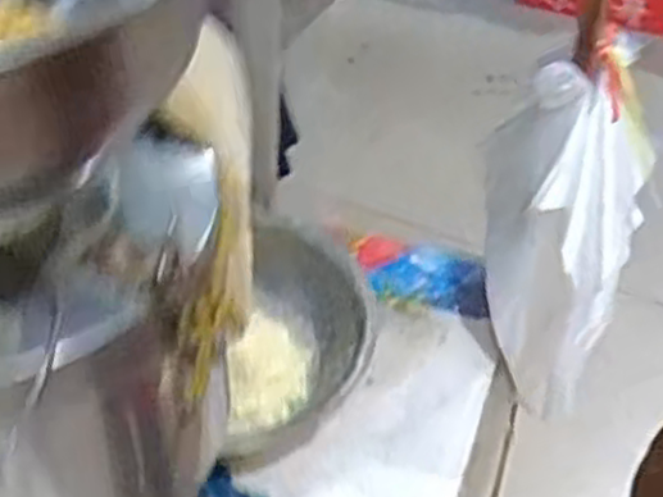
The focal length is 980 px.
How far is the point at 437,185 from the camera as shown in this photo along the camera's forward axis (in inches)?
83.63

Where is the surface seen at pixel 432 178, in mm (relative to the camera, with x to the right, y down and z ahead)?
(218, -152, 2129)

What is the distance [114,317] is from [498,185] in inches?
23.46

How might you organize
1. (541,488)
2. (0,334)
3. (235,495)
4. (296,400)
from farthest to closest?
(541,488), (296,400), (235,495), (0,334)

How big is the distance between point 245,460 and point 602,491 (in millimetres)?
793

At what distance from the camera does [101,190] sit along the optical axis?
0.47 m

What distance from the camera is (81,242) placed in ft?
1.52

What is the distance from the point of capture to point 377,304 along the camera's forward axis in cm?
105.2

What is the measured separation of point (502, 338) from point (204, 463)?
506 millimetres

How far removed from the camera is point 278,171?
115.4cm

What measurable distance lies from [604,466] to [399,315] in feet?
2.11

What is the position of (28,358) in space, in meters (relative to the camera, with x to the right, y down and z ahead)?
(-0.130, 0.047, 0.414)

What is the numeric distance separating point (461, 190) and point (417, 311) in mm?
1090

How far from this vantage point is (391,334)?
1023 millimetres

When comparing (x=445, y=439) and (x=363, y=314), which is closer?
(x=445, y=439)

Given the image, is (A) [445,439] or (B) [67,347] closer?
(B) [67,347]

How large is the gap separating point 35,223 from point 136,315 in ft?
0.20

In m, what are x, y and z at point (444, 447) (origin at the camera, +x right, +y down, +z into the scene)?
(0.106, 0.188, 0.937)

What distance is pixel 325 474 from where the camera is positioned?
903 millimetres

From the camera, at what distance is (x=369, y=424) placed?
0.95 m

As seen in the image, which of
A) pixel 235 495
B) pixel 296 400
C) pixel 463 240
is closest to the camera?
pixel 235 495

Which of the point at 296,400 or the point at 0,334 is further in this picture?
the point at 296,400

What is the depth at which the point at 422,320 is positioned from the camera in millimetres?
1055
